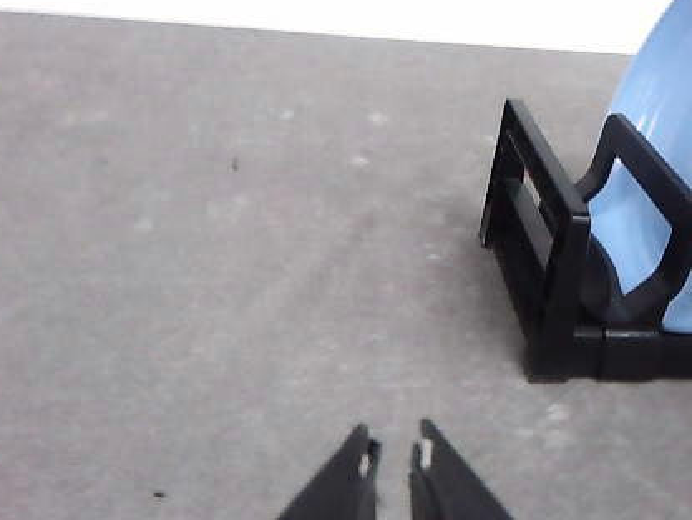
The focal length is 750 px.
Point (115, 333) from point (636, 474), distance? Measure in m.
They're about 0.216 meters apart.
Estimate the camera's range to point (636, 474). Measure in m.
It's roughly 0.272 meters from the lens.
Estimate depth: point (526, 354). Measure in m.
I'd estimate 0.322 meters.
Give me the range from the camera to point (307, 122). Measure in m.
0.532 meters.
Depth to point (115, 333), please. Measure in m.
The depth is 0.325 meters.
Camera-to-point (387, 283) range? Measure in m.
Approximately 0.369 meters.
